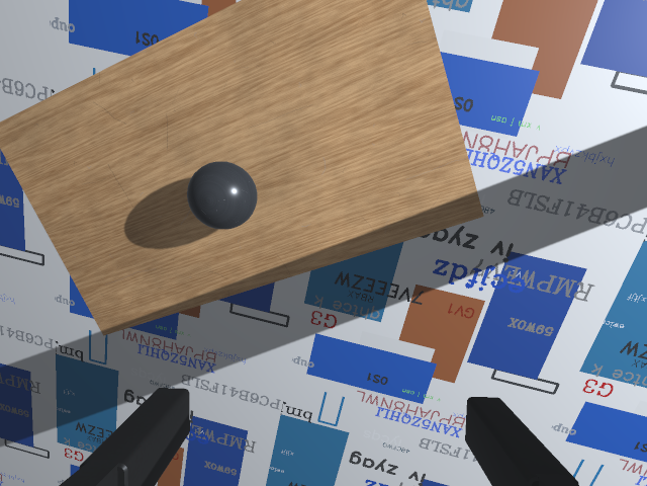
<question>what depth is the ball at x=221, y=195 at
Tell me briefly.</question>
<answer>From the viewpoint of this photo, the ball at x=221, y=195 is 27.6 centimetres away.</answer>
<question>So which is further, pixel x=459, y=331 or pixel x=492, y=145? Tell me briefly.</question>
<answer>Given pixel x=459, y=331 and pixel x=492, y=145, the farther one from the lens is pixel x=459, y=331.</answer>
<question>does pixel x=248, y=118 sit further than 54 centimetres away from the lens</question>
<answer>No.</answer>
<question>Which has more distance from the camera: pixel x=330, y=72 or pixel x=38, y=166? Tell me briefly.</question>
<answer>Out of pixel x=38, y=166 and pixel x=330, y=72, the one further from the camera is pixel x=38, y=166.</answer>
